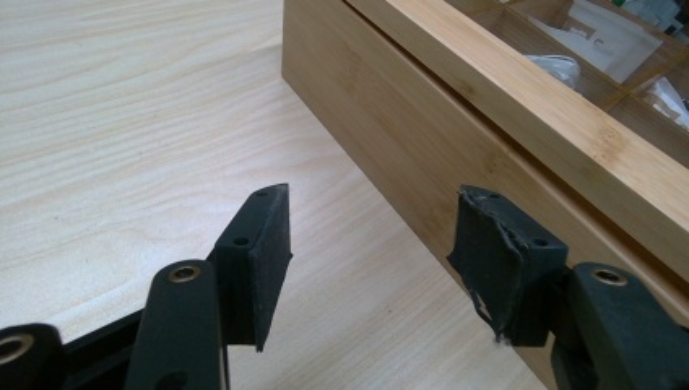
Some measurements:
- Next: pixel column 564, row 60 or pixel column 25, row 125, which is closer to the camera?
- pixel column 564, row 60
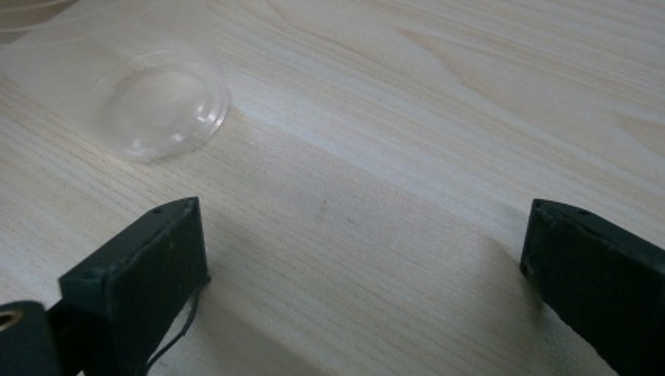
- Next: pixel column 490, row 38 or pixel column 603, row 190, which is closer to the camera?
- pixel column 603, row 190
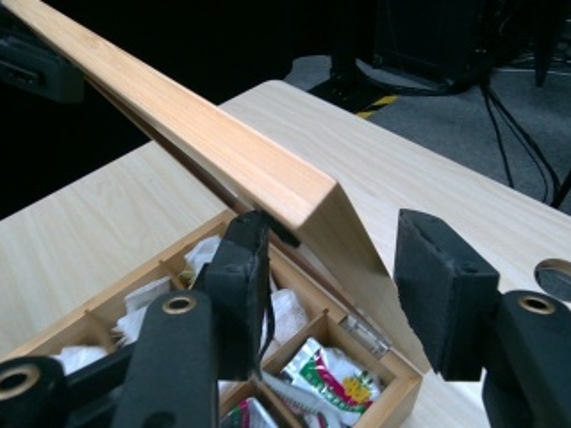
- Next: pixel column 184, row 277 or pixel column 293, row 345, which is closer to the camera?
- pixel column 293, row 345
